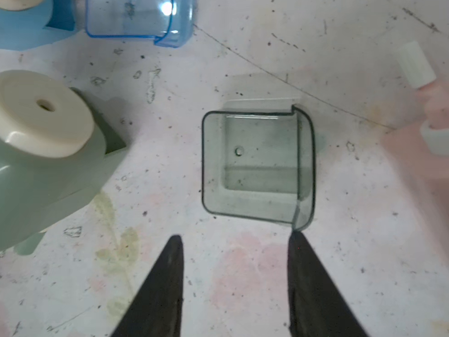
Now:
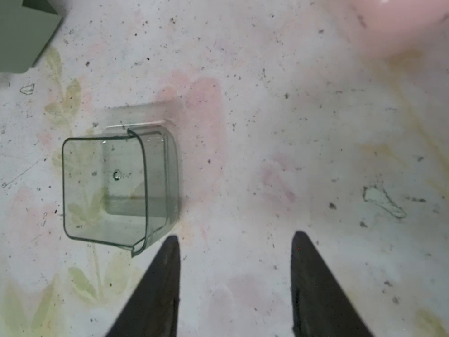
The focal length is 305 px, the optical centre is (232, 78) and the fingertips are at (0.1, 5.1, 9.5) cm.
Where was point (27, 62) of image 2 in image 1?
[77, 211]
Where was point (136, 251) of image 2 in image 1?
out of view
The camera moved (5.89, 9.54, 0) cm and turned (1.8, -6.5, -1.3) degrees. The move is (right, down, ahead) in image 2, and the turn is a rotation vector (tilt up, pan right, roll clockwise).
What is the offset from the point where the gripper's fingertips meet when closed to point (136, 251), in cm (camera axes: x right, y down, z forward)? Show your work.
In image 1: out of view, so can't triangulate
Estimated depth ≈ 16.7 cm
Right of the camera ≈ -5.2 cm
Down from the camera ≈ 8.9 cm
Offset = (right, down, depth) − fingertips = (-5.2, 8.9, 16.7) − (0.1, 5.1, 9.5) = (-5.3, 3.8, 7.2) cm
Is that point where the fingertips would close? no
